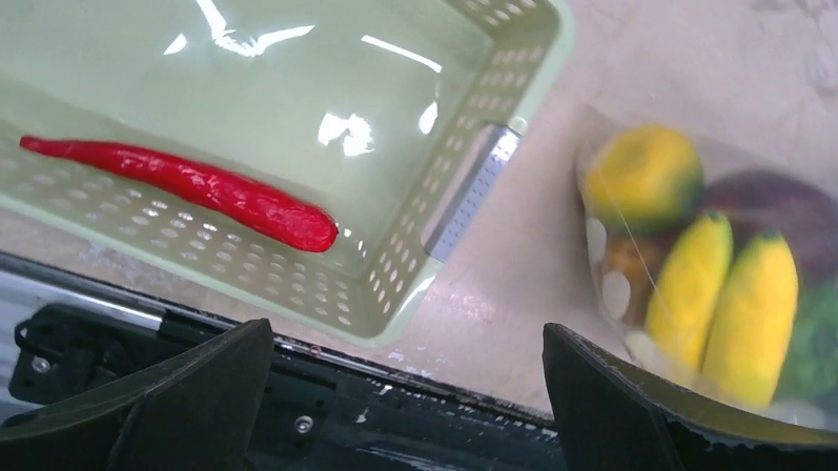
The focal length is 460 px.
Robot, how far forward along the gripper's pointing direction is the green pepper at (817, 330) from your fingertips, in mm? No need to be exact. Approximately 37 mm.
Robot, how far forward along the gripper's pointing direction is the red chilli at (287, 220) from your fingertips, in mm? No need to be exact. Approximately 120 mm.
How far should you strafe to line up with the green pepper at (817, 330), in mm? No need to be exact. Looks like 196 mm to the right.
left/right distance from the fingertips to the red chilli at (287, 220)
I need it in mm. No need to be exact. My estimate is 79 mm to the left.
